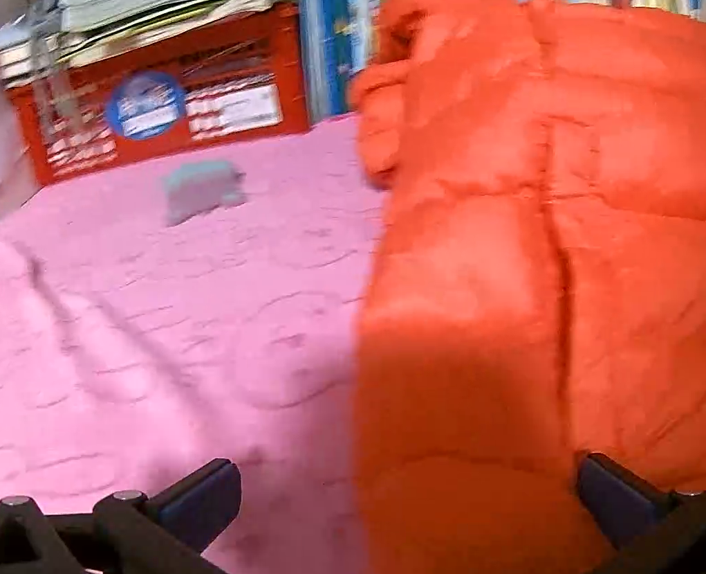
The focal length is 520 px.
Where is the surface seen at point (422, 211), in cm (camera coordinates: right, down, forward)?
(2.6, -2.9, 19.3)

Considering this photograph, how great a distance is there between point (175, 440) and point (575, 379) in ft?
0.48

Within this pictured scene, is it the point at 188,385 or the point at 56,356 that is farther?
the point at 56,356

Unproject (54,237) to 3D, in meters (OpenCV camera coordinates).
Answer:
(-0.263, -0.048, 0.397)

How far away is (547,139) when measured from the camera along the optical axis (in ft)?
0.60

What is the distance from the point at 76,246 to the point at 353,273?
0.806 feet

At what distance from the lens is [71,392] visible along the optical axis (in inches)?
8.54

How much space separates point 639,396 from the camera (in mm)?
144

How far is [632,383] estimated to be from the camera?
14.7 cm

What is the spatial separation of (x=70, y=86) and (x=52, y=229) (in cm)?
18.7

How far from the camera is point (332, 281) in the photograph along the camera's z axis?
0.868 ft

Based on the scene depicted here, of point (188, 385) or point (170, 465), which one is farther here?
point (188, 385)

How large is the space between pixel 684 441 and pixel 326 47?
48.3cm

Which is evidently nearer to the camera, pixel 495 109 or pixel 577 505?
pixel 577 505

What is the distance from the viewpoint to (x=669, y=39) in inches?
7.48

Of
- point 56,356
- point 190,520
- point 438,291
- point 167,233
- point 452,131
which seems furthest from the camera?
point 167,233

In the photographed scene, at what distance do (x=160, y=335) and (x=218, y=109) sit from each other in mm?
348

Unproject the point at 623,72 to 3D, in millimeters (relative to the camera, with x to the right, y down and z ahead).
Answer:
(111, -95, 184)

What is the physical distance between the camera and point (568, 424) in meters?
0.14

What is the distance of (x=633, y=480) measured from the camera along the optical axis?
0.10m

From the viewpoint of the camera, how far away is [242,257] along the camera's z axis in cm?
30.0

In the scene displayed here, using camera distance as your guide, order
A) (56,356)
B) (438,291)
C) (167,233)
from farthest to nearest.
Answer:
(167,233), (56,356), (438,291)

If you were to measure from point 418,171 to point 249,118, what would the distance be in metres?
0.37
